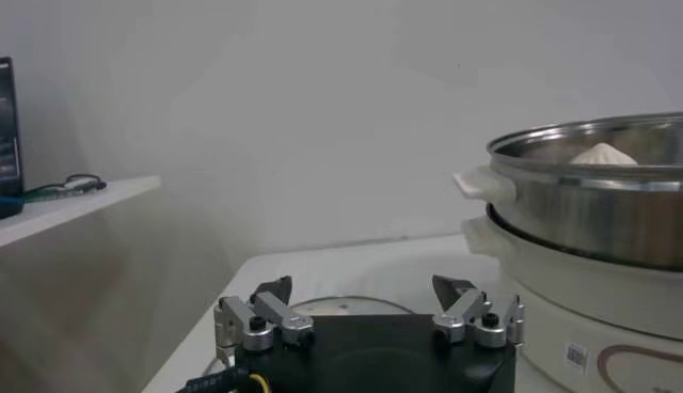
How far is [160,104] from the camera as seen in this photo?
0.70m

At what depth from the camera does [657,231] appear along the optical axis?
229 millimetres

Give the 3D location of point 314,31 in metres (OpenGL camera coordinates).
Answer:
(-0.056, 0.307, -0.638)

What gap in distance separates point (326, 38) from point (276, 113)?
0.544ft

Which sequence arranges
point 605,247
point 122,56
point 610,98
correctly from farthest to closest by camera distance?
point 122,56, point 610,98, point 605,247

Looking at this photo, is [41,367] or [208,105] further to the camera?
[41,367]

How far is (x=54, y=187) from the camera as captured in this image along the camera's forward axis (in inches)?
22.85

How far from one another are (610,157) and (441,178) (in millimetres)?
324

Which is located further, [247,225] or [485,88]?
[247,225]

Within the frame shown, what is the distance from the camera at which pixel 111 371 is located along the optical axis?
2.923ft

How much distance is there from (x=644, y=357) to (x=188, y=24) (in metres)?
0.79

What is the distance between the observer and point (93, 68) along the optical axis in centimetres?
68.8

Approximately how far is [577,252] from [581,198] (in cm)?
4.5

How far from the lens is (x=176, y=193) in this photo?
746 millimetres

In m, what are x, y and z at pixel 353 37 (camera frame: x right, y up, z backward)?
(0.016, 0.294, -0.636)

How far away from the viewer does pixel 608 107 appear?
63.2cm

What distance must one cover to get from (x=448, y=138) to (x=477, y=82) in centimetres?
11.1

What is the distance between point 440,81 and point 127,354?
3.179 ft

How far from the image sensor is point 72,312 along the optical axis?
85.1cm

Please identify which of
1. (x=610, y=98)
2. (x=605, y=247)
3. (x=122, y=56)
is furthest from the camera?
(x=122, y=56)

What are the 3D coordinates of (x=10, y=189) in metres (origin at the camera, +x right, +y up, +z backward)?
(-0.588, 0.018, -0.610)

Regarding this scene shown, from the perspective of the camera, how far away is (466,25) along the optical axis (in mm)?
615

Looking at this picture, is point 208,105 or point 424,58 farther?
point 208,105
